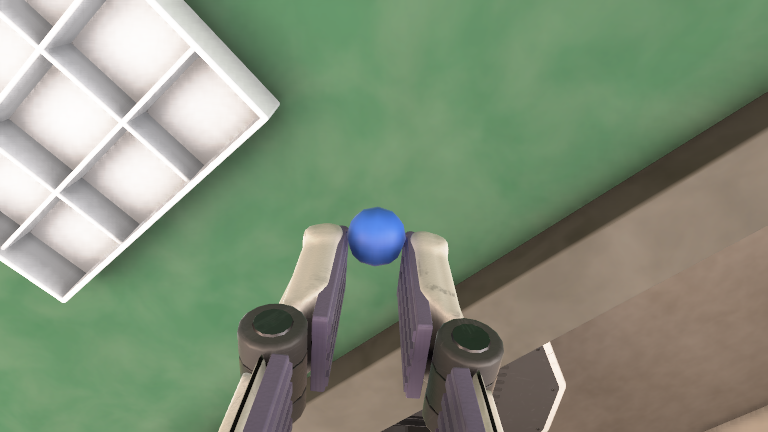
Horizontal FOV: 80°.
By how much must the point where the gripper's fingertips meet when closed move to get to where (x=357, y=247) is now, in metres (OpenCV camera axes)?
(-0.004, -0.012, -0.002)

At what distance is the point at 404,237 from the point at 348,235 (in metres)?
0.017

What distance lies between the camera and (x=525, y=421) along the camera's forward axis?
1.030 m

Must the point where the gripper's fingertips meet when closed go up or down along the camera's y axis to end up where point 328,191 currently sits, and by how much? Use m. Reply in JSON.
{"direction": "up", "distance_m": 0.034}

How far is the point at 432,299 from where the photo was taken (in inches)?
4.41

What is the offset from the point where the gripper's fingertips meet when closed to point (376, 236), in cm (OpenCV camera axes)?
(0.1, -1.5, -0.4)

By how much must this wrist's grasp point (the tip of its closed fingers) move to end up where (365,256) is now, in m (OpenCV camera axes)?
(-0.002, -0.009, -0.001)

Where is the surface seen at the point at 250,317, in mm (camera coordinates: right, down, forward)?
(-29, 22, 100)

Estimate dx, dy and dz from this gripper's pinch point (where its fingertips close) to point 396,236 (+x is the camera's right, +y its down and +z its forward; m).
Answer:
(0.007, -0.015, -0.002)

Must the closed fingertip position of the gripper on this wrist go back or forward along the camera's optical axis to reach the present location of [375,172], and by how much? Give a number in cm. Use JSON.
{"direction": "forward", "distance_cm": 10.1}

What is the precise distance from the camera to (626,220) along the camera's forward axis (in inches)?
8.64

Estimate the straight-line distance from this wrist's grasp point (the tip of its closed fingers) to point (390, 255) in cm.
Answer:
1.1

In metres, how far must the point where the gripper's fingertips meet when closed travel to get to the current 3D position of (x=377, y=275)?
0.133

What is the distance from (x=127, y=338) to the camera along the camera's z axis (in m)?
0.293

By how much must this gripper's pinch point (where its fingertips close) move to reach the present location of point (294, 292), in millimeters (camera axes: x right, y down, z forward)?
(-18, -3, -24)

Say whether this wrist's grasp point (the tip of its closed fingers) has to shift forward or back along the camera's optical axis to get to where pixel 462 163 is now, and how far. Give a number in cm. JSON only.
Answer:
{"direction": "forward", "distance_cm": 9.8}

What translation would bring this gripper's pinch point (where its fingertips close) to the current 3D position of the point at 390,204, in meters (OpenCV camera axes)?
(0.007, -0.027, 0.110)

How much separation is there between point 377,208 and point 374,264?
1.7 centimetres

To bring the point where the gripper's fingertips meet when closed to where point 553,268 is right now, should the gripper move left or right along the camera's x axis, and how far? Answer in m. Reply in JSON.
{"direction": "right", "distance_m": 0.090}

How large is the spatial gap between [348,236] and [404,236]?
17mm
